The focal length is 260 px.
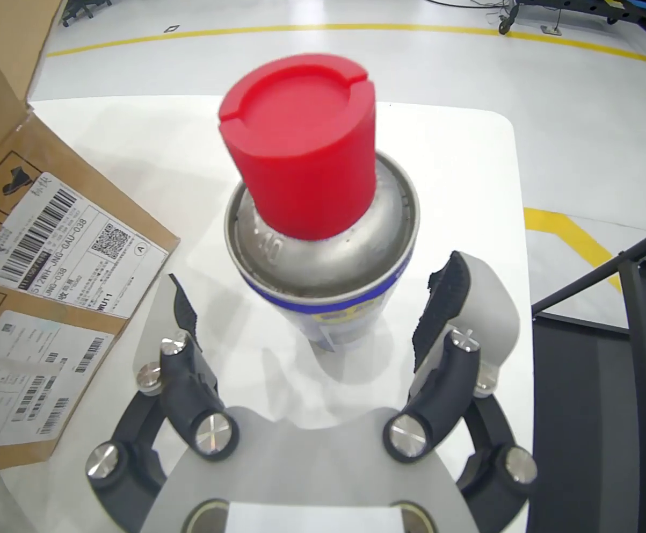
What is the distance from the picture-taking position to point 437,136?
11.57 inches

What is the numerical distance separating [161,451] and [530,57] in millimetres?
2227

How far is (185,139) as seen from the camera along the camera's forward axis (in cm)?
34.2

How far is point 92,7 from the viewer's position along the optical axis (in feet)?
8.951

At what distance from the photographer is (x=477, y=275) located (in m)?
0.086

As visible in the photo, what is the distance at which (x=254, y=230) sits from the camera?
7.6cm

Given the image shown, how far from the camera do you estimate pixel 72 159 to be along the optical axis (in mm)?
160

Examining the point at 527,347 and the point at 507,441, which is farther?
the point at 527,347

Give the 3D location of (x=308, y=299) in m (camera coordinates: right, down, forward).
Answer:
(-0.005, 0.010, 0.074)

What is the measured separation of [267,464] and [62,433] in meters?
0.297

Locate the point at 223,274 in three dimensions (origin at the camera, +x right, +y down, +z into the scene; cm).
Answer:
(-10.0, 0.8, 25.3)

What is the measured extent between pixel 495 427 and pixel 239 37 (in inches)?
101.28

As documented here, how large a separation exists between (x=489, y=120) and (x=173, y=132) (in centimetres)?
42.1

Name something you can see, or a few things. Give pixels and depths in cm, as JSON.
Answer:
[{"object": "can", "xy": [322, 264], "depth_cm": 7.2}, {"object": "red cap", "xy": [299, 161], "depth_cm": 4.6}]

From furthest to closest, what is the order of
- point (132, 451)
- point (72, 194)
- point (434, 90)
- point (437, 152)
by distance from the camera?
point (434, 90), point (437, 152), point (72, 194), point (132, 451)

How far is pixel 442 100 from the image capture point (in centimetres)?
125.7

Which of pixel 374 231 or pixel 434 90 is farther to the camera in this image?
pixel 434 90

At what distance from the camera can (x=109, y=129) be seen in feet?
1.227
